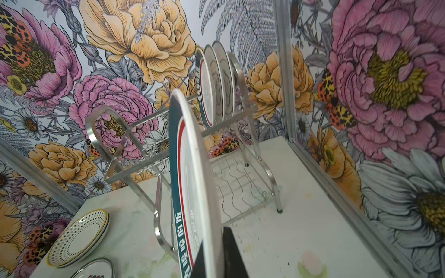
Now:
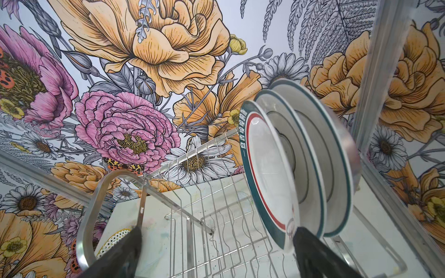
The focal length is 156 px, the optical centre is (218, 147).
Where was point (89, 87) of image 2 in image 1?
[91, 71]
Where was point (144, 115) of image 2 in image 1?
[131, 98]
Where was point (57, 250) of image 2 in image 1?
[14, 235]
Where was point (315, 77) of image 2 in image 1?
[252, 77]
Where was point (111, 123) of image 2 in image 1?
[102, 104]
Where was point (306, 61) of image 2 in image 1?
[244, 66]
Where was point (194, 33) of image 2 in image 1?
[173, 41]
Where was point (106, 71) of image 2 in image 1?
[108, 60]
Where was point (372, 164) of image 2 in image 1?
[300, 144]
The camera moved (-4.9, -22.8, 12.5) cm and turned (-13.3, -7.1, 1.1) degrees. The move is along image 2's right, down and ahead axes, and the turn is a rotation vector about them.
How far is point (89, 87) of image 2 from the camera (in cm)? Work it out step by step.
In image 1: (91, 71)
Lens distortion: small, but non-square pixels can throw off triangulation
Depth: about 42.1 cm
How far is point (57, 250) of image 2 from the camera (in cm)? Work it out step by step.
In image 1: (14, 235)
Lens distortion: small, but non-square pixels can throw off triangulation
Depth: about 66.5 cm
